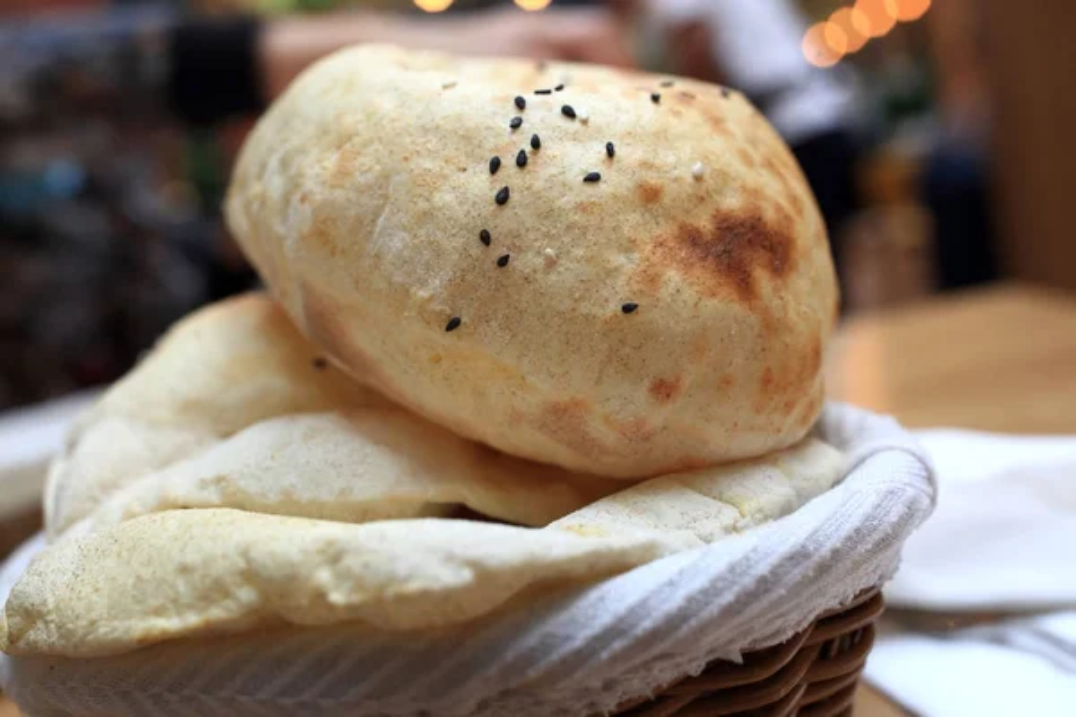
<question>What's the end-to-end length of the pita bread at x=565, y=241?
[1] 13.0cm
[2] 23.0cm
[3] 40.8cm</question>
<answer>[1]</answer>
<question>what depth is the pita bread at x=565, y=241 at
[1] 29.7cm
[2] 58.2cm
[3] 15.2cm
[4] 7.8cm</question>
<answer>[1]</answer>
